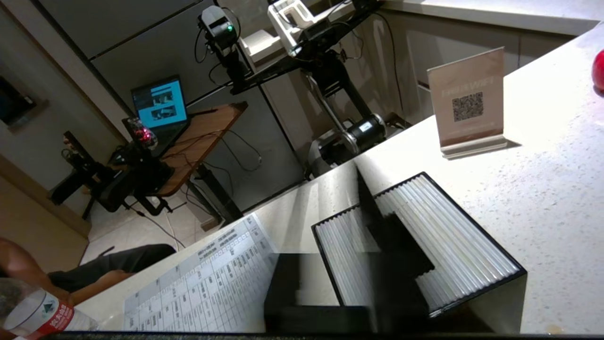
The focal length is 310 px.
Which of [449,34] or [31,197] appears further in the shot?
[31,197]

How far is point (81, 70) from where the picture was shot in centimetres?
141.0

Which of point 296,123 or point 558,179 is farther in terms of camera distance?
point 296,123

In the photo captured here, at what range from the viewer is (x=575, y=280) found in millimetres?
327

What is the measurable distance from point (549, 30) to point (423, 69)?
0.668m

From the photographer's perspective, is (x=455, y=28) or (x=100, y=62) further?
(x=100, y=62)

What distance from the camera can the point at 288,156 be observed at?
205.8 cm

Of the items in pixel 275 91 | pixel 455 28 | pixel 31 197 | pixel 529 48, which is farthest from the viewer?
pixel 31 197

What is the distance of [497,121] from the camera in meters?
0.492

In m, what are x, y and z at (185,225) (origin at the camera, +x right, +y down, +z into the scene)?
(-0.829, 0.361, 2.186)

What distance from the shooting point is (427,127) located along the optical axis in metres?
0.605

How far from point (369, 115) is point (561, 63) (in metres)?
0.820

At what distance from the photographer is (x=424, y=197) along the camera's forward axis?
29.4cm

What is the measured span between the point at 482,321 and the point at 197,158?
97.0 cm

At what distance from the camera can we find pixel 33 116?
322.5 centimetres

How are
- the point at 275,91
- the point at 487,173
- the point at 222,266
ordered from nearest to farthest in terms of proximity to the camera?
the point at 487,173 < the point at 222,266 < the point at 275,91

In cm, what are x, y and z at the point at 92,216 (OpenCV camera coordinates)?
(-197.4, 39.3, 287.4)

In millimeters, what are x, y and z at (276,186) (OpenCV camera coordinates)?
(-178, 81, 2151)

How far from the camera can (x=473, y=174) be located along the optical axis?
0.480 metres

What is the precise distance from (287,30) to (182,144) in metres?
0.667

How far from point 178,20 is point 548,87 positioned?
4.625 feet

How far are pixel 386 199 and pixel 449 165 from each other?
25.9 centimetres

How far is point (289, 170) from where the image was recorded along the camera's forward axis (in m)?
2.112
